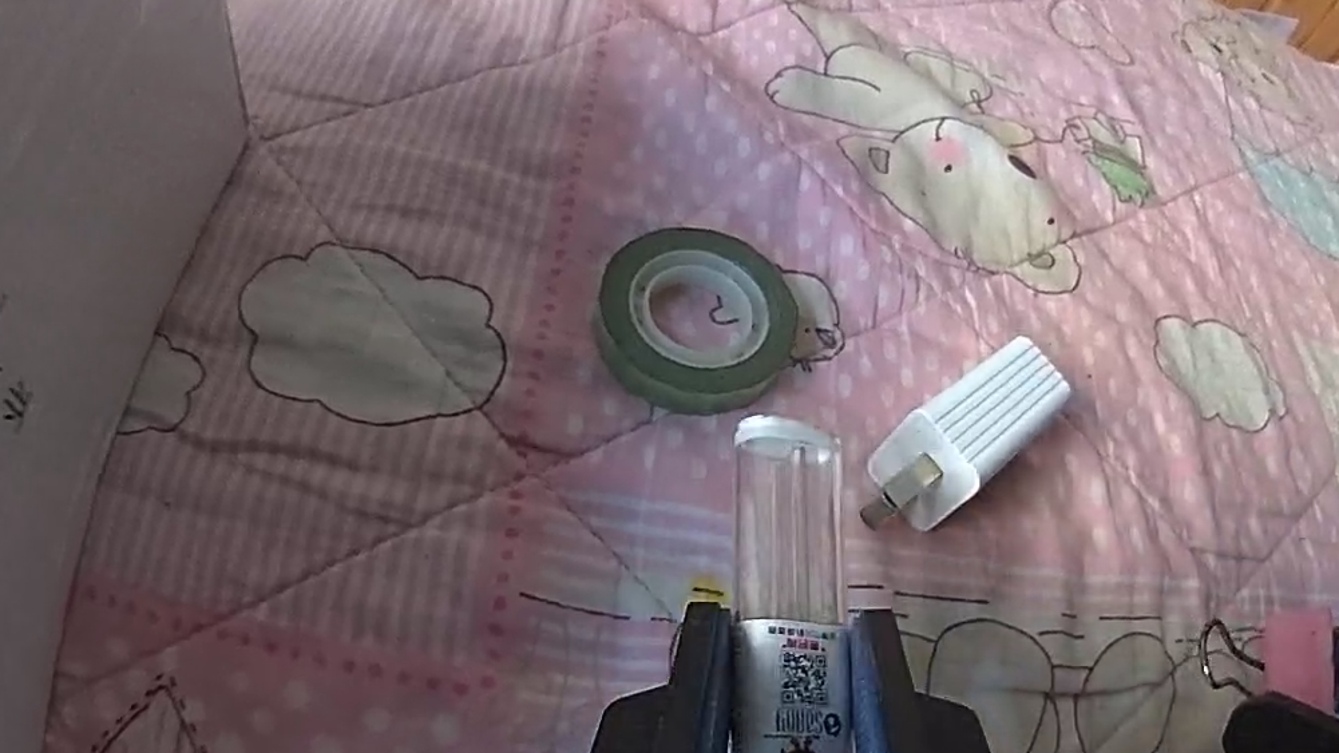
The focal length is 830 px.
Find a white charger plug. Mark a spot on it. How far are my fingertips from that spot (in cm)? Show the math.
Where the fingertips would meet: pixel (782, 633), depth ≈ 13.1 cm
White charger plug: pixel (954, 440), depth ≈ 17.1 cm
Ahead = object depth - fingertip depth = 17.1 - 13.1 = 4.0 cm
Right of the fingertips ≈ 3.6 cm
Down from the fingertips ≈ -3.0 cm
Straight-line distance = √(ahead² + right² + down²) = √(4.0² + 3.6² + (-3.0)²) = 6.2 cm
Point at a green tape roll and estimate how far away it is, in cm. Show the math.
Pixel: (686, 380)
Opposite edges: (598, 298), (792, 344)
Size in the image = √((792 - 598)² + (344 - 298)²) = 199 px
True size ≈ 4.7 cm
Depth = focal length × true size / size in the image = 830 × 4.7 / 199 = 19.6 cm
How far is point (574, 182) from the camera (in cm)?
20.5
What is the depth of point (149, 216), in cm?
13.4
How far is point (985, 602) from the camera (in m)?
0.186
